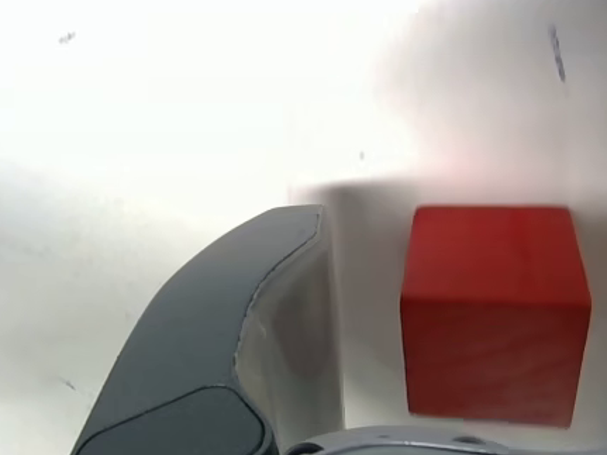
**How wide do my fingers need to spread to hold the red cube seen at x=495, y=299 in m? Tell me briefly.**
The real-world width of the red cube seen at x=495, y=299 is close to 0.039m.

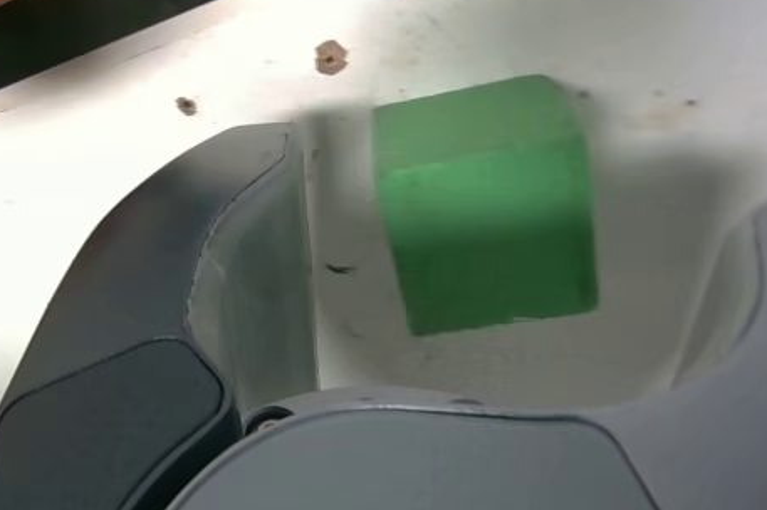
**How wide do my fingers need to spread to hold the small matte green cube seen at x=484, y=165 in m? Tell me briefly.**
The real-world width of the small matte green cube seen at x=484, y=165 is close to 0.039m.

